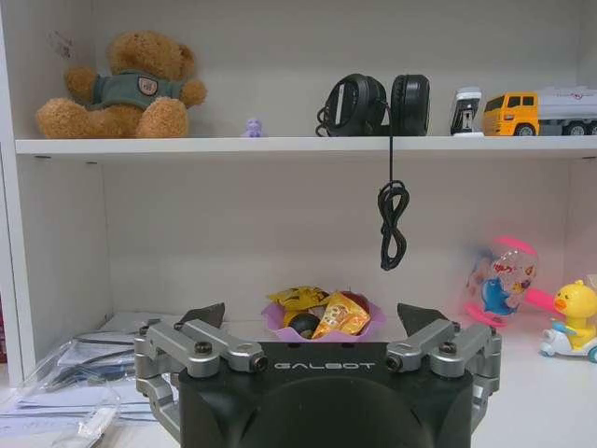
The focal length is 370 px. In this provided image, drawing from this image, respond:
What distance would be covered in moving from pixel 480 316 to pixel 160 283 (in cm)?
64.6

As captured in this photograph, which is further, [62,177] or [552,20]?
[552,20]

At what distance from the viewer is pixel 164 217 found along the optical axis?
0.734 meters

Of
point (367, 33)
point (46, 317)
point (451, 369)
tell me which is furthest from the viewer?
point (367, 33)

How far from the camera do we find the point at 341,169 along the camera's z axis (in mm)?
734

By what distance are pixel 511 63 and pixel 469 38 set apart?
100mm

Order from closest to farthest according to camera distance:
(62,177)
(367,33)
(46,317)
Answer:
(46,317) < (62,177) < (367,33)

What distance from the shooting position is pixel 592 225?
2.304 ft

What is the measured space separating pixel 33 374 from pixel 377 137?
23.02 inches

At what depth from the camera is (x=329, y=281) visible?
2.492 ft

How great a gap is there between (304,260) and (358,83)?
369 mm

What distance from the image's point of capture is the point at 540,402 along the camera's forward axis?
0.468m

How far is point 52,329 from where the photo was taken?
0.554m

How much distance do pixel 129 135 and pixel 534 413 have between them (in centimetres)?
69.0

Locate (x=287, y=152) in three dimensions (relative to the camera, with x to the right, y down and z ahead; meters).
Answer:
(-0.008, -0.105, 0.516)

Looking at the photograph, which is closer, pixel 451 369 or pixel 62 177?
pixel 451 369

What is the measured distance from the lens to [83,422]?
43.1 centimetres

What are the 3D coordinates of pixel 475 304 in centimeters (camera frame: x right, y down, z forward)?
(37.1, 15.9, 74.1)

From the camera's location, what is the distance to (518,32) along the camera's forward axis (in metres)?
0.719

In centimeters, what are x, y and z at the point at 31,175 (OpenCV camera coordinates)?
(-37.2, -7.4, 51.3)

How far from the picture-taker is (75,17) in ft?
2.067

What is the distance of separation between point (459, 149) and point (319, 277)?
37.5 centimetres
